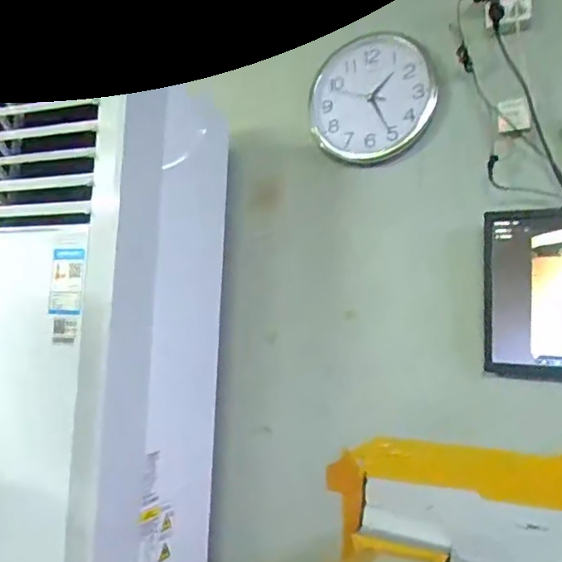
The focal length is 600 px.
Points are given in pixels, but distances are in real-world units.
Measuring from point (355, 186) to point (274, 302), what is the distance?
353mm

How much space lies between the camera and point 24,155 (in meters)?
1.120

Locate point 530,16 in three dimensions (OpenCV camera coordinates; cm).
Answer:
(49.7, -52.5, 118.7)

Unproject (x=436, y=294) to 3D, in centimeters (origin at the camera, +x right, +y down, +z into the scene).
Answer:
(34.3, 3.0, 131.6)

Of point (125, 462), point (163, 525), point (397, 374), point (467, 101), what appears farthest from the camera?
point (397, 374)

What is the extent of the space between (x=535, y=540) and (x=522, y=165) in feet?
2.445

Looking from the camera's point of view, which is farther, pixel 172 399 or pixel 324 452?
pixel 324 452

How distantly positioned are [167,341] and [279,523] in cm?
66.9

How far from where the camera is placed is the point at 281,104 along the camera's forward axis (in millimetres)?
1506

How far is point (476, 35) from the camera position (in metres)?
1.261

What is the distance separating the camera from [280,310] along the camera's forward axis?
59.27 inches

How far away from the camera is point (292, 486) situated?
149.2 centimetres

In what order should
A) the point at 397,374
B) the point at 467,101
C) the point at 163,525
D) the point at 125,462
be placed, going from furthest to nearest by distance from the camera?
the point at 397,374
the point at 467,101
the point at 163,525
the point at 125,462

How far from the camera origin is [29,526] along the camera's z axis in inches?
40.86

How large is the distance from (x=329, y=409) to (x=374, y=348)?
0.196 meters

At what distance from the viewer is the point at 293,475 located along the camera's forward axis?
1495 millimetres

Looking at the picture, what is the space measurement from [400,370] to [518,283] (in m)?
0.365

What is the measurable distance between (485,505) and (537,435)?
0.189 m

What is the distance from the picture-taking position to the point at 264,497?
1.496m

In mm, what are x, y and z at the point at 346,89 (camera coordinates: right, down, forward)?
(155, -456, 1424)

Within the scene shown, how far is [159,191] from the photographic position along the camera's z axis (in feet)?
3.448

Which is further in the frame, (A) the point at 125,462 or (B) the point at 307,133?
(B) the point at 307,133

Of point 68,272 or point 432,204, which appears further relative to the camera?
point 432,204
